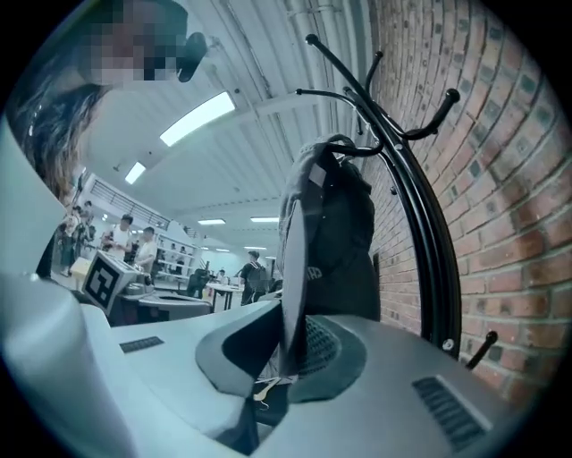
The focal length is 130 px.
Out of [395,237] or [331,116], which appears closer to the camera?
[395,237]

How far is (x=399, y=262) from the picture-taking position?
65.8 cm

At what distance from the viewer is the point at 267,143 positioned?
1751mm

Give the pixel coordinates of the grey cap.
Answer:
[336,232]

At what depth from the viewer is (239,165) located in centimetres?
220.4

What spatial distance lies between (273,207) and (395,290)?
2883mm

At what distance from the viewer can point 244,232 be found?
4600mm

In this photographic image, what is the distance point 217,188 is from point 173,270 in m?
3.954

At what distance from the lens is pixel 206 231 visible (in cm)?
492.7

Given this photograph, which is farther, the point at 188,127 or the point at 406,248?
the point at 188,127

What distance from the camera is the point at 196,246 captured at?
467.3 centimetres

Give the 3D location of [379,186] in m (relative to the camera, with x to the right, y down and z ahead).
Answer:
(0.794, -0.381, 0.984)

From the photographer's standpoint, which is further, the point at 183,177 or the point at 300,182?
the point at 183,177

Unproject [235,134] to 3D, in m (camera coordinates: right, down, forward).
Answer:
(-0.711, -1.363, 1.601)

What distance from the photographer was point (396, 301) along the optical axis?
632 millimetres

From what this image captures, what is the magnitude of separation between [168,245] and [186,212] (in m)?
1.614

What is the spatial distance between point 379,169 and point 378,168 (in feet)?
0.079

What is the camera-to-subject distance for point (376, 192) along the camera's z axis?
1.056 meters
